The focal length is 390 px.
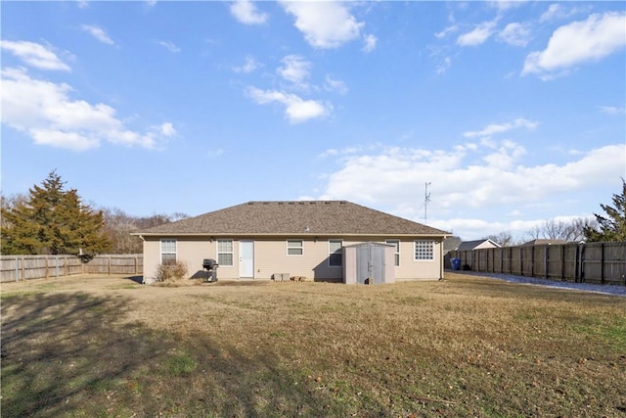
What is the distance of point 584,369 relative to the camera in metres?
4.98

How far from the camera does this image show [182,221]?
2023 cm

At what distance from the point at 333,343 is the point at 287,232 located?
12.6 metres

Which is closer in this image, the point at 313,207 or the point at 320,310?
the point at 320,310

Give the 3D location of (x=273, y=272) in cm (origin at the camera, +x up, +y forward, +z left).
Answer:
(-310, 1897, 193)

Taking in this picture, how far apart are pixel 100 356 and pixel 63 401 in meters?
1.85

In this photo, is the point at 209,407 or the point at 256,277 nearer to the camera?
the point at 209,407

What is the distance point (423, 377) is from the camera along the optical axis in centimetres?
474

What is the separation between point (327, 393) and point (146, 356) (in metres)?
3.16

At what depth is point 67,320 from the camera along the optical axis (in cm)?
923

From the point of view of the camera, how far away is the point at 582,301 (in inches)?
440

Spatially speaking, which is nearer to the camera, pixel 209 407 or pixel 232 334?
pixel 209 407

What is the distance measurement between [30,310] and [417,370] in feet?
35.9

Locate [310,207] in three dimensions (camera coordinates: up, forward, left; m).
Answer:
(0.11, 22.56, 0.14)

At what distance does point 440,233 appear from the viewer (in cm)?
1877

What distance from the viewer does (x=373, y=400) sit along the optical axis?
4039 millimetres

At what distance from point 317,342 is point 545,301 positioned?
8.15 meters

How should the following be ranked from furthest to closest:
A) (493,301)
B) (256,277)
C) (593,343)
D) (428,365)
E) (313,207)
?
(313,207)
(256,277)
(493,301)
(593,343)
(428,365)

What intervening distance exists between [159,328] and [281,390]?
176 inches

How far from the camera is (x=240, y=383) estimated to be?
4664 millimetres

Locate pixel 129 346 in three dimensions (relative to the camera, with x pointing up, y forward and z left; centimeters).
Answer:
(-232, 658, 311)

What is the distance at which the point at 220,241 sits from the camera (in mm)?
19047

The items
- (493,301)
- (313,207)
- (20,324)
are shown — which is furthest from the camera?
(313,207)
